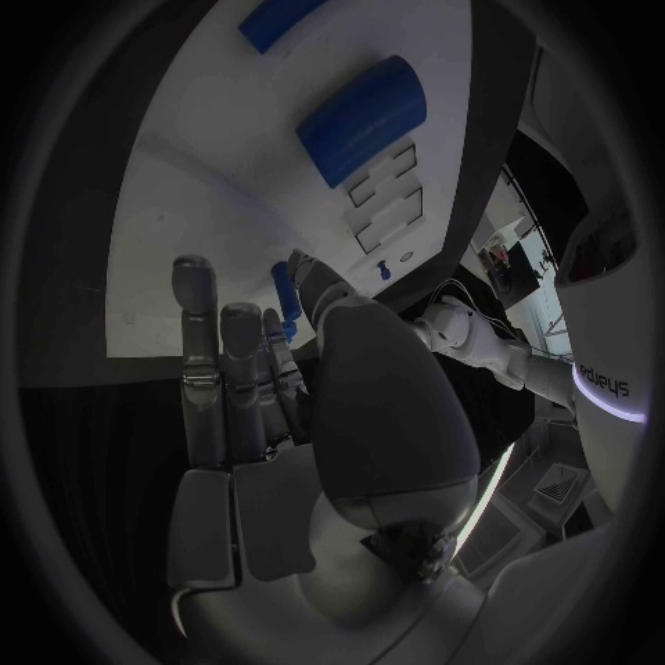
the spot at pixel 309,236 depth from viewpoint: 15.4 centimetres
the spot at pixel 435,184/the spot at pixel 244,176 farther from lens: the spot at pixel 435,184
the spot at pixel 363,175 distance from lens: 10.8 centimetres
